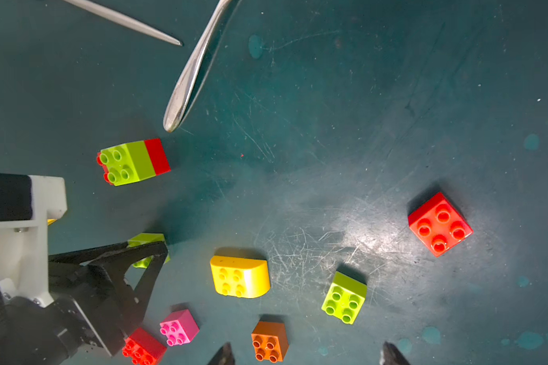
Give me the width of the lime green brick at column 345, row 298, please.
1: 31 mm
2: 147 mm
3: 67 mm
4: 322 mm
1
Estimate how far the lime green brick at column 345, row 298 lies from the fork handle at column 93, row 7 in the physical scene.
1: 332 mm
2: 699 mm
1
